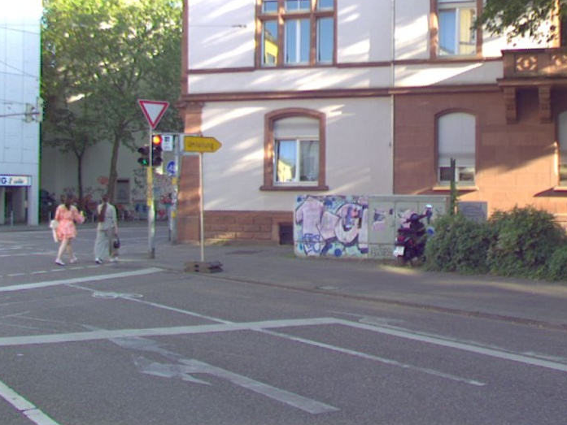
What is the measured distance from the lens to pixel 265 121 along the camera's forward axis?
26243mm

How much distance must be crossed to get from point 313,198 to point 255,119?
6150 millimetres

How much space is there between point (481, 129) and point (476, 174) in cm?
563

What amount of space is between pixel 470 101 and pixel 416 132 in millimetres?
1876

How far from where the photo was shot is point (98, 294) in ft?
45.2

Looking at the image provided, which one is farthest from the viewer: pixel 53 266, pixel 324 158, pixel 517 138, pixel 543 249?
pixel 324 158

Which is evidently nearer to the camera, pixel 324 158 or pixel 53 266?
pixel 53 266

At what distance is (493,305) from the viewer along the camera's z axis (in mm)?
12351

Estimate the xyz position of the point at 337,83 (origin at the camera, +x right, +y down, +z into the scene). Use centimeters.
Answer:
(174, -396, 2541)

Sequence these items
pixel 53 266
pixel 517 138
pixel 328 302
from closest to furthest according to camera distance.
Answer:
pixel 328 302
pixel 53 266
pixel 517 138

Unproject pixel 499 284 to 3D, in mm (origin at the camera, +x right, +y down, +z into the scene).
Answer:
(4127, 1317, 15175)

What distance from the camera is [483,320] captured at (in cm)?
1130

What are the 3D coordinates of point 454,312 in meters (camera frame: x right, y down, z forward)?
(2.53, 1.43, 11.82)

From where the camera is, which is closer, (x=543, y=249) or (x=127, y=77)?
(x=543, y=249)

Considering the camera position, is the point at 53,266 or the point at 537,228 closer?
the point at 537,228

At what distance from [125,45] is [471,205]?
42.5m

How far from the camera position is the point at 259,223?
2621cm

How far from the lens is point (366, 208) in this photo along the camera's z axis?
20538 mm

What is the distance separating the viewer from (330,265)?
19.7m

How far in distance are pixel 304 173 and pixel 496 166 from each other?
631 centimetres

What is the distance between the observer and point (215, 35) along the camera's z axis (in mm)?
26847

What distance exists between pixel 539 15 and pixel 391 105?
6.67 meters

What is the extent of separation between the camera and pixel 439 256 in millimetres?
17136
